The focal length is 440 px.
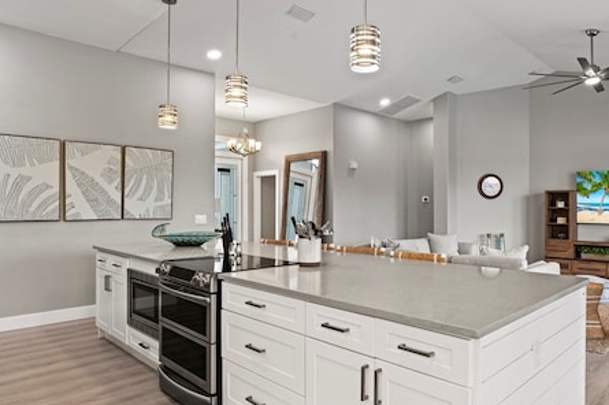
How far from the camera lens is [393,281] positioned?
2281 millimetres

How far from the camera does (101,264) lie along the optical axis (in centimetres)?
421

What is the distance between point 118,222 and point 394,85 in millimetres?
4516

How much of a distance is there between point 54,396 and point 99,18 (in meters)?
3.48

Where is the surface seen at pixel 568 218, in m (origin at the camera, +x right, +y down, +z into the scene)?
(4.58, 0.27, 7.33)

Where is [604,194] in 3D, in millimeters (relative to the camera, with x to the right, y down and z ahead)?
(5009, -126, 7010)

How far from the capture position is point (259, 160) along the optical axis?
933 centimetres

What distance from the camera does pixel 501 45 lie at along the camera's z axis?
6015 millimetres

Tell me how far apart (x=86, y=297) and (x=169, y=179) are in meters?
1.66

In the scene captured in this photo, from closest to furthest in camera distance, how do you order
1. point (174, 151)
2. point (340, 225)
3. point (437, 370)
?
1. point (437, 370)
2. point (174, 151)
3. point (340, 225)

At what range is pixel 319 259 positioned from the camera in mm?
2799

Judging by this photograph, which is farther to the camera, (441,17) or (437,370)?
(441,17)

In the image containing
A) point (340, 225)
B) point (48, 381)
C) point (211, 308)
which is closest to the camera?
point (211, 308)

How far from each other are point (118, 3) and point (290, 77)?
257cm

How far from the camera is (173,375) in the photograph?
292cm

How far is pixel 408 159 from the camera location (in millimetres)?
9234

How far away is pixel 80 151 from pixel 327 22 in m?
3.11

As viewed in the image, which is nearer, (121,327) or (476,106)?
(121,327)

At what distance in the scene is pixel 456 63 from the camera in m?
6.52

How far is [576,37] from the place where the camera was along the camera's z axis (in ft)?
17.2

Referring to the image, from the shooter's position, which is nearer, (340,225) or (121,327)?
(121,327)

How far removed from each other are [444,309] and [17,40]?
5198mm

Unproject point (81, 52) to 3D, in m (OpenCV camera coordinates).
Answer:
(-2.48, -1.68, 5.26)
